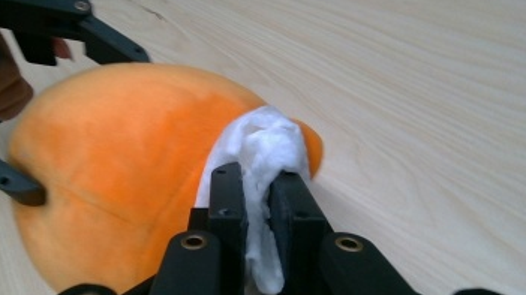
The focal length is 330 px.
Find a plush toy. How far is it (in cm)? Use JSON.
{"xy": [117, 132], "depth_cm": 12.3}
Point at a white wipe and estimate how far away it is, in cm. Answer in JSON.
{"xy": [261, 140], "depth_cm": 9.7}
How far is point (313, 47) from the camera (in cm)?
28.5
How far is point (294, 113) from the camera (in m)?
0.24
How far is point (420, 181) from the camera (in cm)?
19.0
